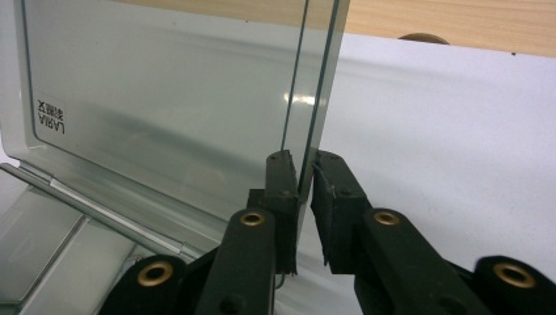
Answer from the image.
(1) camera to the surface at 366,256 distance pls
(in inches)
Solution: 2.6 inches
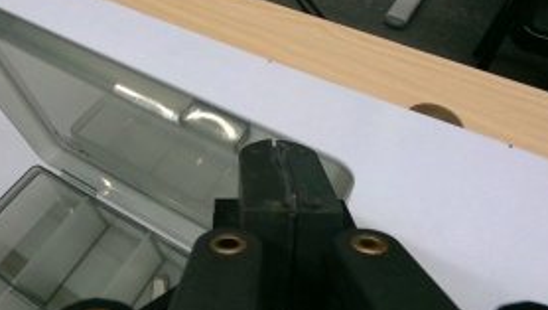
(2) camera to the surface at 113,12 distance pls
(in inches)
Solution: 16.6 inches
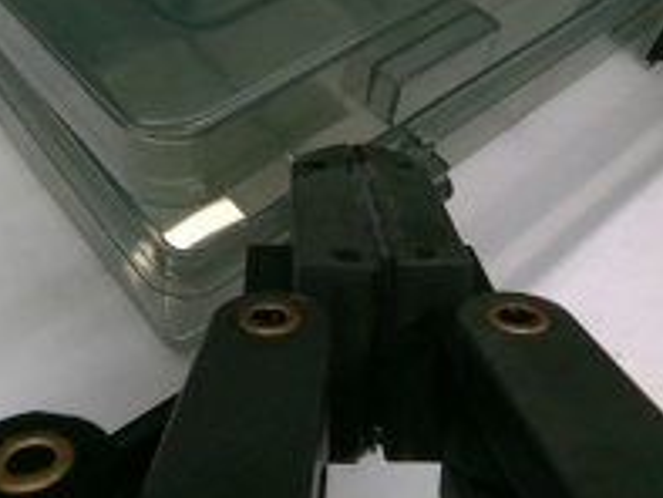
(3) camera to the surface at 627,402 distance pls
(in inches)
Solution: 2.5 inches
